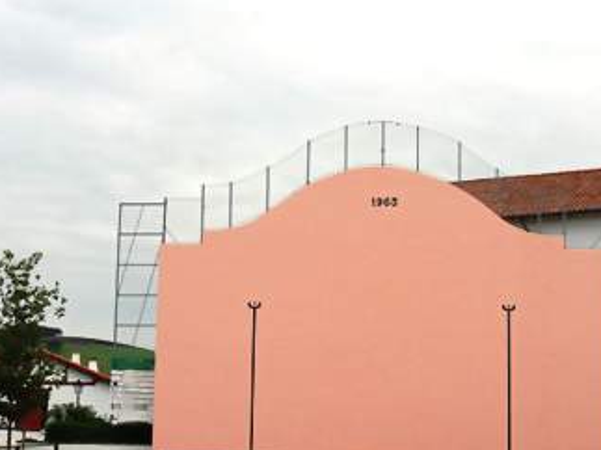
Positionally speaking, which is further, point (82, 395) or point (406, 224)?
point (82, 395)

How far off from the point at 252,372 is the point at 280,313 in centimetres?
153

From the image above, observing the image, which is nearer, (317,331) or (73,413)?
(317,331)

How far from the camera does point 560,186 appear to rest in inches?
1412

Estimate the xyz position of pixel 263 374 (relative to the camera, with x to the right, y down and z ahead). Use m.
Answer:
(-0.86, 3.51, 26.30)

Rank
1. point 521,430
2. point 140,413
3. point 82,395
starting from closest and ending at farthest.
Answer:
1. point 521,430
2. point 140,413
3. point 82,395

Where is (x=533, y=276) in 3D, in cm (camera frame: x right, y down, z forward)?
(544, 120, 2585)

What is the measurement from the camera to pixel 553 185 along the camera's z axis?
3620cm

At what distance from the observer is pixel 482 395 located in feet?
83.9

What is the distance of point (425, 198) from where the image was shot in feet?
87.3

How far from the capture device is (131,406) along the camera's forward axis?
101 ft

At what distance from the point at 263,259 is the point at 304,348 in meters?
2.36

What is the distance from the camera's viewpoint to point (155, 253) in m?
28.9

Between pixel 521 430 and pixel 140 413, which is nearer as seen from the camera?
pixel 521 430

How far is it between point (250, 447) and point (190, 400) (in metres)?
1.79

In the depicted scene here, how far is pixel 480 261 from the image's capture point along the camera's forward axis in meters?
26.0

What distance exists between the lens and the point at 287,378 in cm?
2622

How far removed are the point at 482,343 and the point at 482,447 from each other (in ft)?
7.83

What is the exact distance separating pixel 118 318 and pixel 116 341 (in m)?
0.60

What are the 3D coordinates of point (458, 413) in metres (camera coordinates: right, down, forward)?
(3.66, 4.37, 25.63)

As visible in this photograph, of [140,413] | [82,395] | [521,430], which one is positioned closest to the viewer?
[521,430]

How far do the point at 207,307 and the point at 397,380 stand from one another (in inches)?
190

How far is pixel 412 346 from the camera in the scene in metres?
26.0
